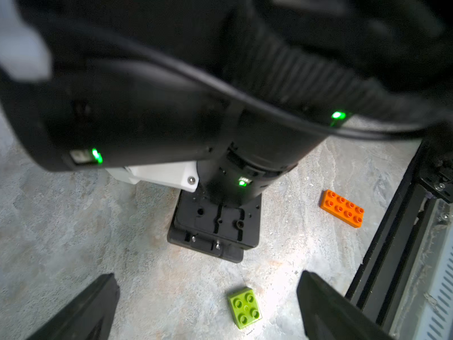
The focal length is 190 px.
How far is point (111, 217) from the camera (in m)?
0.274
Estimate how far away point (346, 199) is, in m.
0.320
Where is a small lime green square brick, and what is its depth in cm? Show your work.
Location: (247, 313)
Opposite edges: (232, 312), (257, 303)
Size in pixels = sqrt((257 - 232)^2 + (312 - 303)^2) = 27 px
Actual size ≈ 3.4 cm
Depth = focal length * actual size / size in pixels = 190 * 3.4 / 27 = 23.9 cm
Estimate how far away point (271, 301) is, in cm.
25.7
